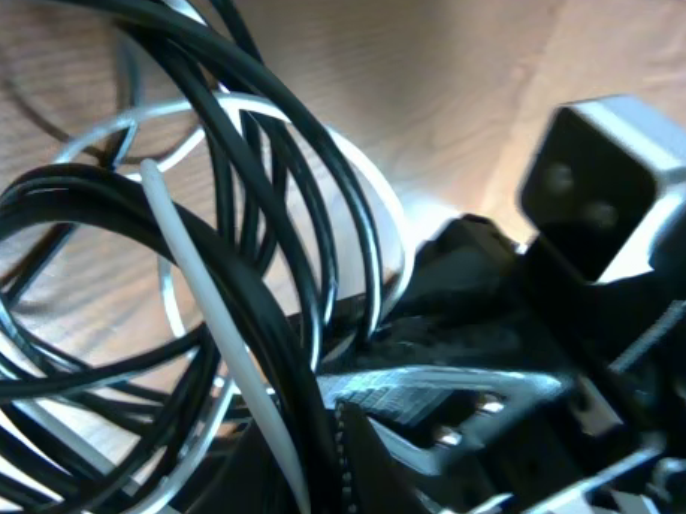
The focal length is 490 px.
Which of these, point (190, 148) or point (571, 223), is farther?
point (190, 148)

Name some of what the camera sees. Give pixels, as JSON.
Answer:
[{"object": "white cable", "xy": [205, 295]}, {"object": "black cable", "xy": [221, 132]}]

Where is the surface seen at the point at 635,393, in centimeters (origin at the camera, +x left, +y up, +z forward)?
(-8.9, -4.2, 15.2)

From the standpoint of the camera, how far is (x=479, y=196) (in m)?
0.863

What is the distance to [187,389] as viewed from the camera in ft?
0.379

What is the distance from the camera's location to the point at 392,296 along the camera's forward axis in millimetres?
163

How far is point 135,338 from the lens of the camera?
226 mm

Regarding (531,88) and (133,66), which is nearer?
(133,66)

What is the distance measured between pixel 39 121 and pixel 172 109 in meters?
0.046

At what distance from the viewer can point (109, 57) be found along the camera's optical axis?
149 mm

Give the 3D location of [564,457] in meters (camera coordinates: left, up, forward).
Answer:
(-0.068, -0.063, 0.154)

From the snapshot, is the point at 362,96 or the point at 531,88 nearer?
the point at 362,96

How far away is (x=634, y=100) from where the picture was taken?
5.49 inches

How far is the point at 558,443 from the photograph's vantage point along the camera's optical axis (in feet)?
0.513

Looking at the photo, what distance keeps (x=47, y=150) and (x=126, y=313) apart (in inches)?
3.56

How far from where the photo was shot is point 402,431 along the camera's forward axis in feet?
0.536

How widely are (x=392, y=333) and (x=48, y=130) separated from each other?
0.123 metres

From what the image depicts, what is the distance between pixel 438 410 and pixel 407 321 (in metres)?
0.032
